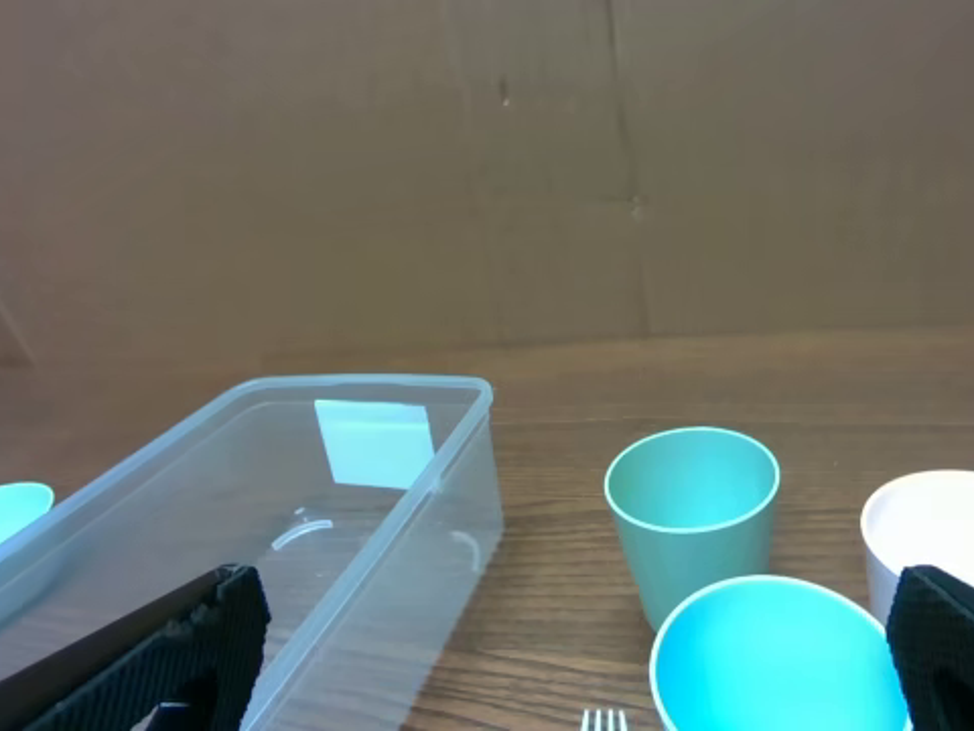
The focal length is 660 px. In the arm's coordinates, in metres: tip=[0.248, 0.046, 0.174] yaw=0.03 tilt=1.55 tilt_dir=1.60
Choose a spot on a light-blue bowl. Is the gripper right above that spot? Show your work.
Light-blue bowl: at (770, 652)
Spot straight below the gripper: below the image
Gap right in the image ≈ 0.054 m
Gap up in the image ≈ 0.097 m
Image right, in the arm's axes = (cos(yaw), sin(yaw)) = (cos(0.03), sin(0.03)) = (1.000, 0.030)
Image up, in the arm's axes = (-sin(yaw), cos(yaw)) = (-0.030, 1.000)
Move = gap right × image right + gap up × image up = 0.054 × (1.000, 0.030) + 0.097 × (-0.030, 1.000) = (0.051, 0.099) m
Goal = tip + move = (0.248, 0.046) + (0.051, 0.099) = (0.299, 0.145) m
Length of the move = √(0.051² + 0.099²) = 0.111 m
Lined up (within 0.02 m)? 0.111 ≥ 0.02, so no
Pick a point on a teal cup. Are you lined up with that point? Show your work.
Teal cup: at (692, 478)
Spot straight below the gripper: below the image
Gap right in the image ≈ 0.043 m
Gap up in the image ≈ 0.202 m
Image right, in the arm's axes = (cos(yaw), sin(yaw)) = (cos(0.03), sin(0.03)) = (1.000, 0.030)
Image up, in the arm's axes = (-sin(yaw), cos(yaw)) = (-0.030, 1.000)
Move = gap right × image right + gap up × image up = 0.043 × (1.000, 0.030) + 0.202 × (-0.030, 1.000) = (0.037, 0.203) m
Goal = tip + move = (0.248, 0.046) + (0.037, 0.203) = (0.285, 0.249) m
Length of the move = √(0.037² + 0.203²) = 0.206 m
Lined up (within 0.02 m)? 0.206 ≥ 0.02, so no
